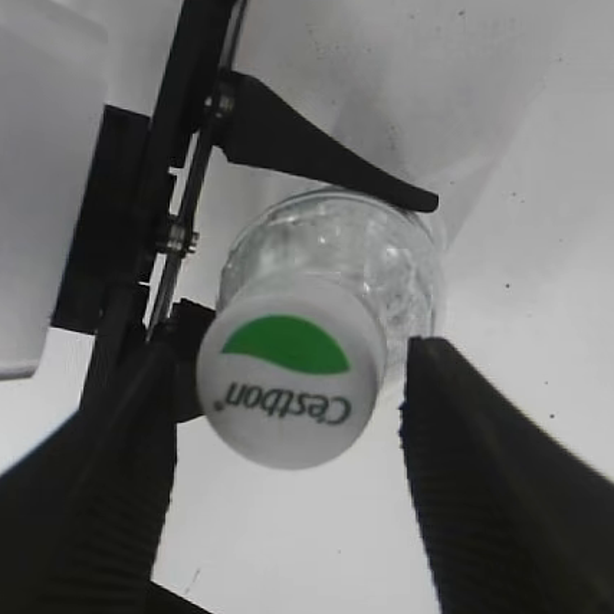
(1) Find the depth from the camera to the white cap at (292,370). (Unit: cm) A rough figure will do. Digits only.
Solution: 13
